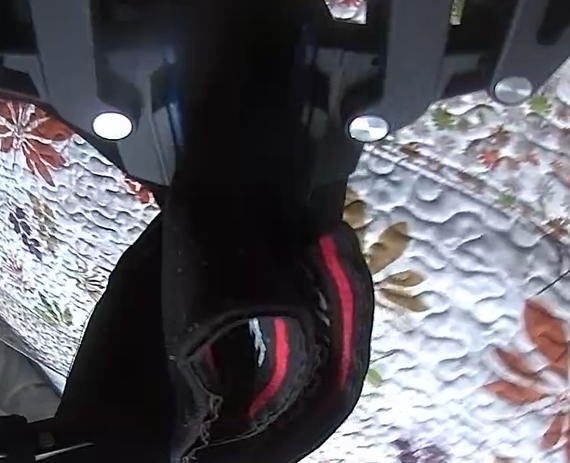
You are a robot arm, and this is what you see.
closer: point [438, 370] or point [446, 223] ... Point [446, 223]
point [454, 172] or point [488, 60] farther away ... Point [454, 172]
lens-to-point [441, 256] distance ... 30.3 centimetres
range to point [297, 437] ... 13.9 centimetres
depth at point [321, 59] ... 7.8 centimetres
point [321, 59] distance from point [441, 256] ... 24.9 centimetres
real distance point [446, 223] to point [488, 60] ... 23.0 centimetres
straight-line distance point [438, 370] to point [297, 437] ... 23.9 centimetres
